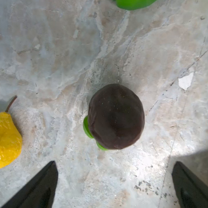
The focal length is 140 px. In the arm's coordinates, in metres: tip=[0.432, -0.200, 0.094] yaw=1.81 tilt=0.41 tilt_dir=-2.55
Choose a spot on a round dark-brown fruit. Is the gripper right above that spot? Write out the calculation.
Round dark-brown fruit: at (116, 116)
Where the gripper would land: (118, 145)
Offset right in the image: about -0.002 m
Offset up in the image: about 0.025 m
Image right, in the arm's axes = (cos(yaw), sin(yaw)) = (cos(1.81), sin(1.81)) = (-0.237, 0.972)
Image up, in the arm's axes = (-sin(yaw), cos(yaw)) = (-0.972, -0.237)
Move = offset right * image right + offset up * image up = -0.002 * (-0.237, 0.972) + 0.025 * (-0.972, -0.237) = (-0.024, -0.008) m
New position = tip + move = (0.432, -0.200) + (-0.024, -0.008) = (0.408, -0.208) m
Length of the move = sqrt((-0.024)^2 + (-0.008)^2) = 0.025 m
Lined up (within 0.02 m)? 0.025 >= 0.02, so no
